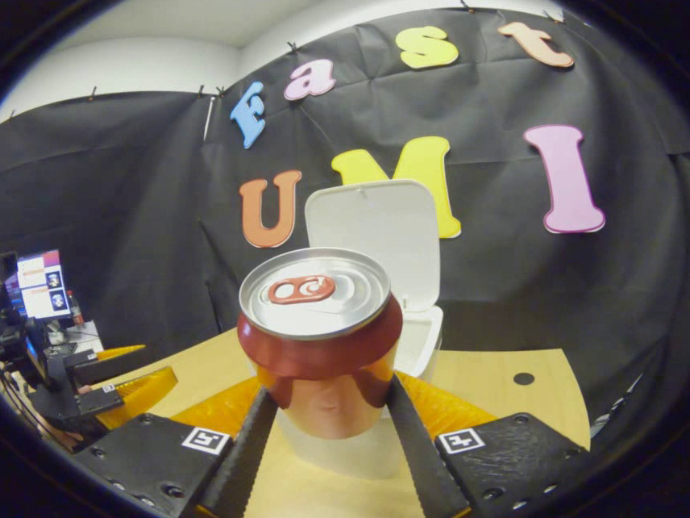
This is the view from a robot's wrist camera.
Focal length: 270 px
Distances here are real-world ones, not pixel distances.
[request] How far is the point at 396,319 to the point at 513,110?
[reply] 70cm
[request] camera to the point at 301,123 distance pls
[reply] 76cm
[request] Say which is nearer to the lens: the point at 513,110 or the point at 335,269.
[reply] the point at 335,269
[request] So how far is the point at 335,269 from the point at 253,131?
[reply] 104cm
